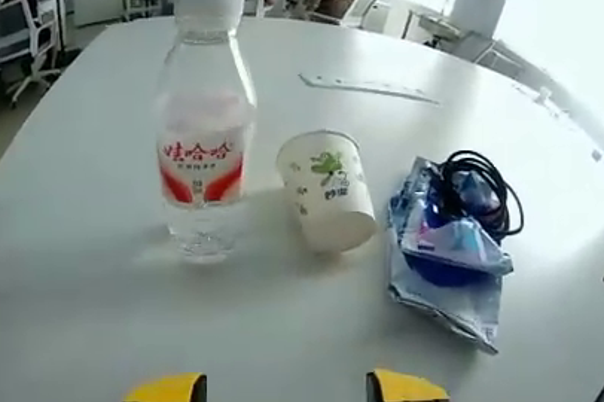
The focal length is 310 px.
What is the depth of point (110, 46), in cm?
52.8
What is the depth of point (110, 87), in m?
0.387
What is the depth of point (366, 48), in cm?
72.2
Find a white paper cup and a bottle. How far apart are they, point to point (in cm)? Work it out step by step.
White paper cup: pixel (319, 163), depth: about 22.3 cm
Bottle: pixel (207, 103), depth: about 12.9 cm
Gap across the image: about 5.9 cm
Depth gap = 22.3 - 12.9 = 9.4 cm
Total distance = sqrt(gap across the image^2 + depth gap^2) = sqrt(5.9^2 + 9.4^2) = 11.1 cm
